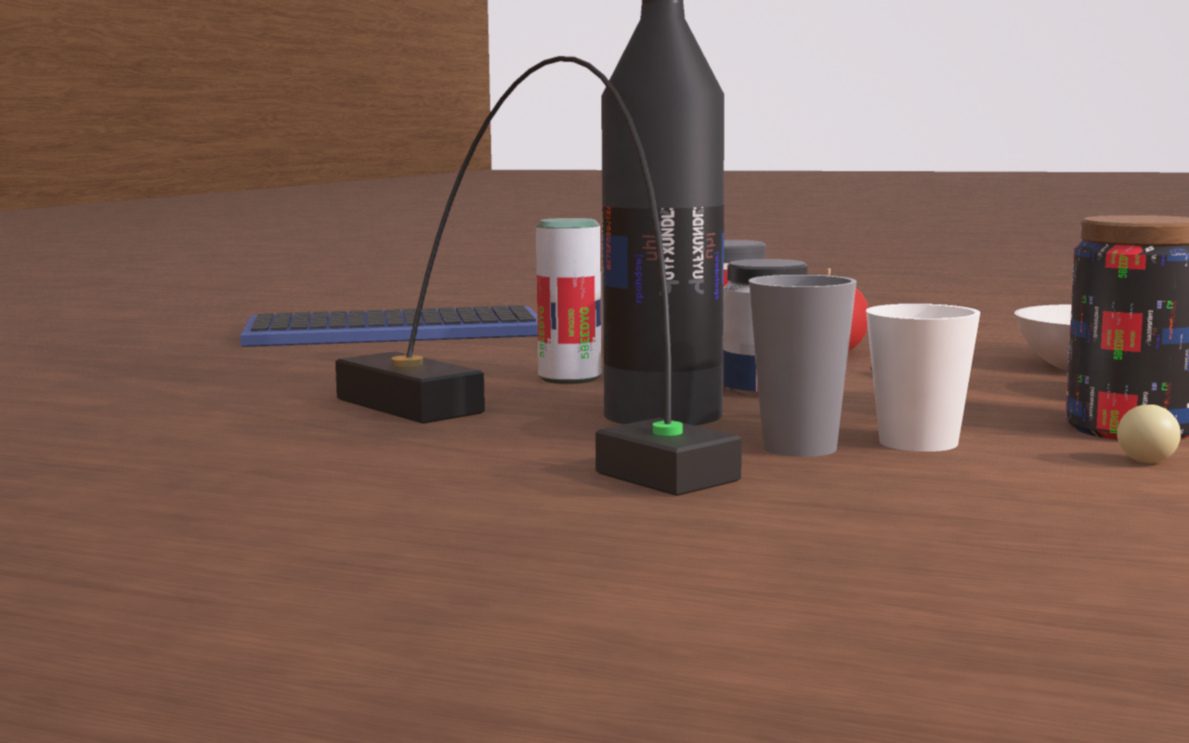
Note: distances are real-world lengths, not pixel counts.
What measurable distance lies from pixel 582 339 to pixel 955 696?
0.66 metres

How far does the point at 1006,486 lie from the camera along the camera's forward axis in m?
0.83

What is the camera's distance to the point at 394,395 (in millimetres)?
1036

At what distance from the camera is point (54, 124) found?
12.128ft

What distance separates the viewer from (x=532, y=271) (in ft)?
6.61

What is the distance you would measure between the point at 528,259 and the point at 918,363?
4.390 feet

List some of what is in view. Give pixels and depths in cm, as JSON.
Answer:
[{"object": "ball", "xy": [1148, 434], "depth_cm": 86.0}, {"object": "jar", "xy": [1129, 321], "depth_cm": 92.0}]

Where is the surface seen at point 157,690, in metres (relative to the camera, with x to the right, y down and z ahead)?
(-0.170, 0.124, 0.543)

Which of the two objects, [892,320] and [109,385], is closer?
[892,320]

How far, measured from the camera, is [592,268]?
1.15m

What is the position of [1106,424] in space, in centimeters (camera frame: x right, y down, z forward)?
(34.4, 3.6, 93.8)

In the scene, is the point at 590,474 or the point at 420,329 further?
the point at 420,329

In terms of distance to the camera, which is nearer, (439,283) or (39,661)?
(39,661)

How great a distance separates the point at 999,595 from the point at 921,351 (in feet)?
0.92

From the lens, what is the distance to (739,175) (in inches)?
206.89

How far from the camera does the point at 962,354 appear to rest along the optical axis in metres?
0.90

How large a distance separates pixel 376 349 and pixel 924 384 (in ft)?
2.01

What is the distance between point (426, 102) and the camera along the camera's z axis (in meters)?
5.55
